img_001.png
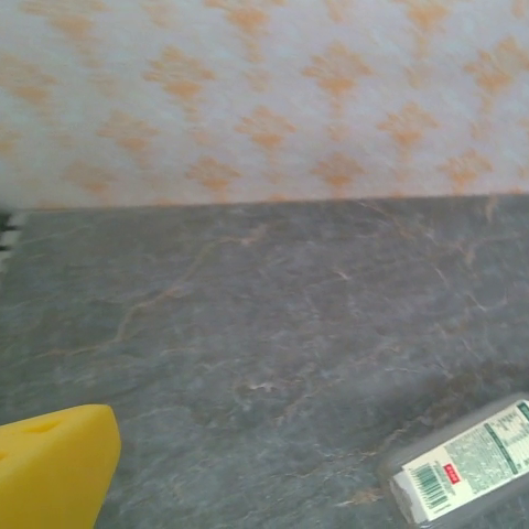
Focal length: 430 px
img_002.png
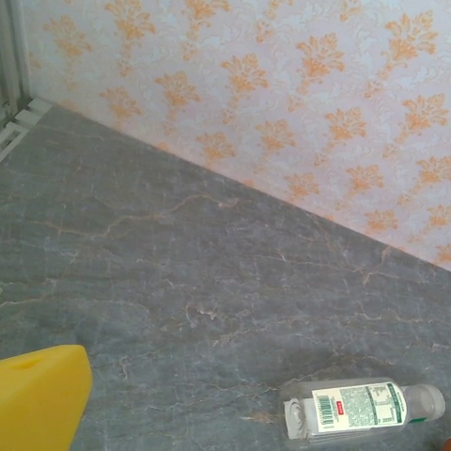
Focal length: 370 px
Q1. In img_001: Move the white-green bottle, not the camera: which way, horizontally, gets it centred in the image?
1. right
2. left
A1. 2.

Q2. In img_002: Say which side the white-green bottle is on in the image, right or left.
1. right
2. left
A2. 1.

